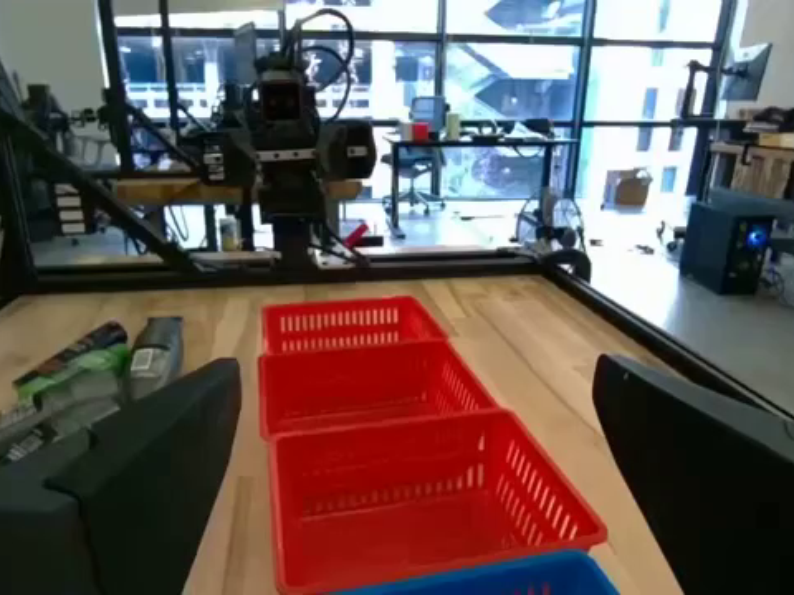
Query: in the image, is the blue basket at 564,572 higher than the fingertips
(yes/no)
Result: No
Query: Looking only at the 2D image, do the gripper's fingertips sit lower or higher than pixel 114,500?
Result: Higher
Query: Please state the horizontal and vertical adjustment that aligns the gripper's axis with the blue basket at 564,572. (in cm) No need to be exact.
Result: Right: 7 cm; down: 14 cm
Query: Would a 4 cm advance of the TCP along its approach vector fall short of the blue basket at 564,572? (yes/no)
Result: Yes
